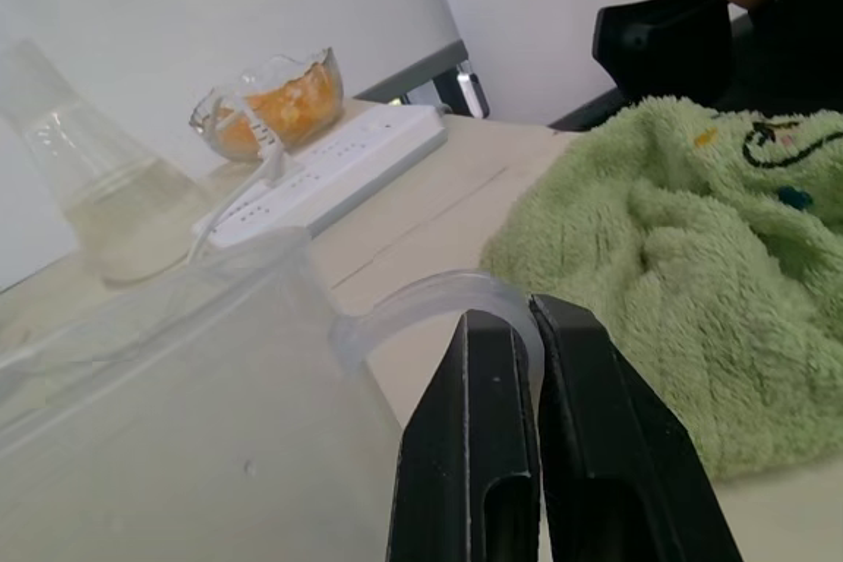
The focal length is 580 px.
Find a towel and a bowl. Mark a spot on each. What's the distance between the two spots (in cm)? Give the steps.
Towel: pixel (751, 253), depth ~ 15.7 cm
Bowl: pixel (296, 97), depth ~ 54.8 cm
Difference in the image plane ~ 29.5 cm
Depth difference = 54.8 - 15.7 = 39.1 cm
Straight-line distance = sqrt(difference in the image plane**2 + depth difference**2) = sqrt(29.5**2 + 39.1**2) = 49.0 cm
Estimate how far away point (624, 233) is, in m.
0.198
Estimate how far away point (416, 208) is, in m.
0.372
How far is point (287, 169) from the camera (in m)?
0.438
